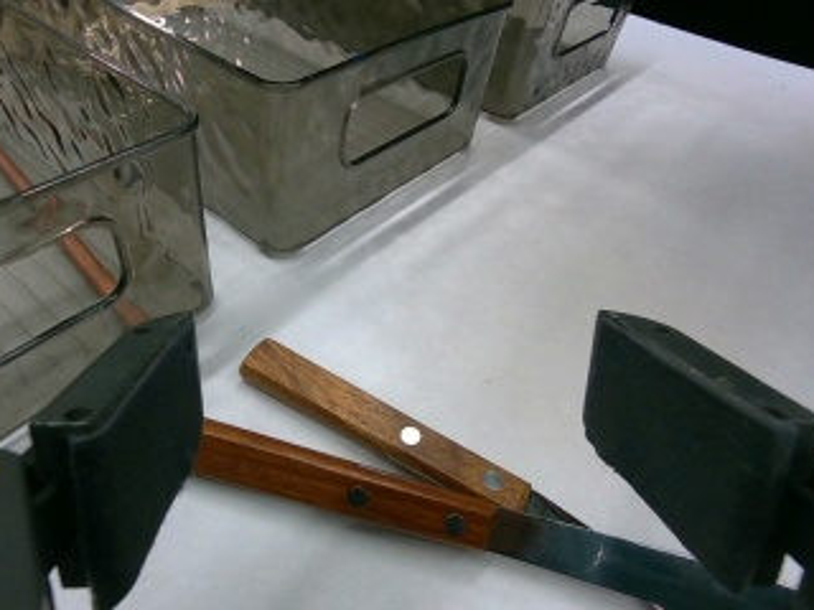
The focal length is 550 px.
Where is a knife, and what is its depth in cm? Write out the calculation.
Pixel: (278, 372)
Opposite edges: (247, 353), (543, 518)
Size in the image = √((543 − 247)² + (518 − 353)²) = 339 px
True size ≈ 10.3 cm
Depth = focal length × true size / size in the image = 550 × 10.3 / 339 = 16.7 cm
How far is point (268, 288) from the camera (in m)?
0.222
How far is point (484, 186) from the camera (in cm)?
28.5
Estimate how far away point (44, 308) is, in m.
0.201
